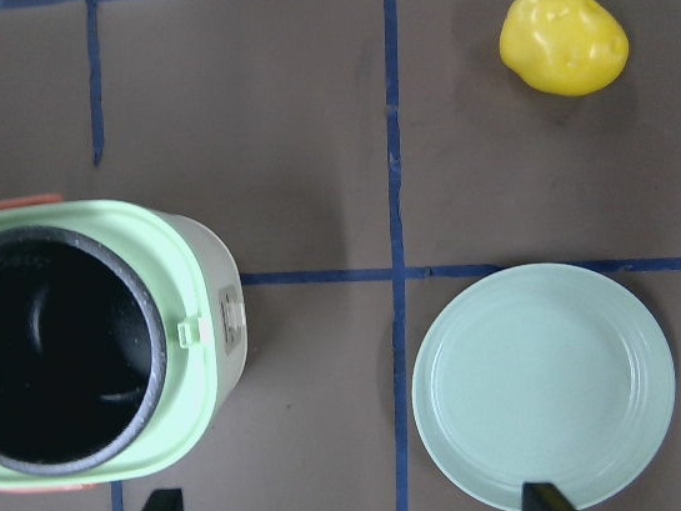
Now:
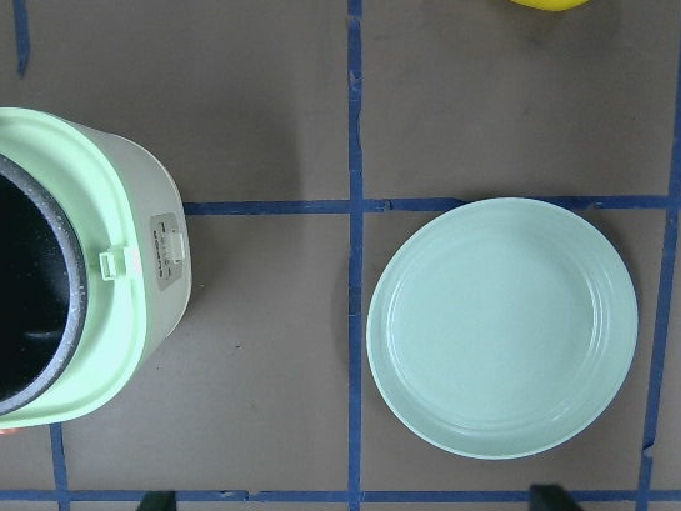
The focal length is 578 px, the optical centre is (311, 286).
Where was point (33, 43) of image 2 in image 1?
[107, 136]
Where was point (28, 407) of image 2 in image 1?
[108, 464]
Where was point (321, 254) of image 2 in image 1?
[366, 318]
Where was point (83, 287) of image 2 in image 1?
[163, 354]
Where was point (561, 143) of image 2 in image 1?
[589, 211]
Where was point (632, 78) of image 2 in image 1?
[653, 150]
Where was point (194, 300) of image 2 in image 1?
[248, 363]
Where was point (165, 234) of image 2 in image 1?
[229, 304]
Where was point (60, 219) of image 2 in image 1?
[146, 295]
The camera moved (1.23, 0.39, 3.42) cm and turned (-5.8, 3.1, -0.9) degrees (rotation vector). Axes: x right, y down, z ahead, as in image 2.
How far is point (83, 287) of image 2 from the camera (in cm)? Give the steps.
Same point in image 1: (163, 354)
Lens distortion: small
Corrected for the turn = (163, 354) rotated by (5.8, -3.1, 0.9) degrees = (130, 293)
Shift in x = 130 - 83 = 47 px
Pixels from centre = 130 - 311 = -181 px
Depth = (focal length * move right - pixels from centre * move ahead) / shift = (578 * 1.23 - (-181) * 3.42) / 47 = (710.94 - (-619.02)) / 47 = 1329.96 / 47 = 28.3 cm
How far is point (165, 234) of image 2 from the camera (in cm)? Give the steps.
Same point in image 1: (229, 304)
Lens distortion: small
Corrected for the turn = (229, 304) rotated by (5.8, -3.1, 0.9) degrees = (197, 244)
Shift in x = 197 - 165 = 32 px
Pixels from centre = 197 - 311 = -114 px
Depth = (focal length * move right - pixels from centre * move ahead) / shift = (578 * 1.23 - (-114) * 3.42) / 32 = (710.94 - (-389.88)) / 32 = 1100.82 / 32 = 34.4 cm
